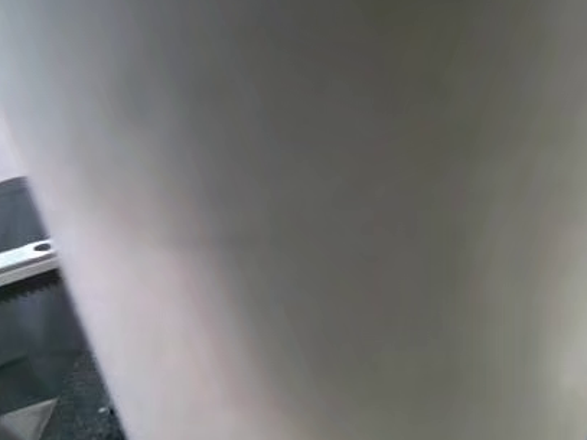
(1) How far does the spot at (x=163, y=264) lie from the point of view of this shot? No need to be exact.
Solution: 49 mm
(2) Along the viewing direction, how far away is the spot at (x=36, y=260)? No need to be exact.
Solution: 194 mm
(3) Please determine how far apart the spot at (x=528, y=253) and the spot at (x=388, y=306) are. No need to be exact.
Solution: 12 mm
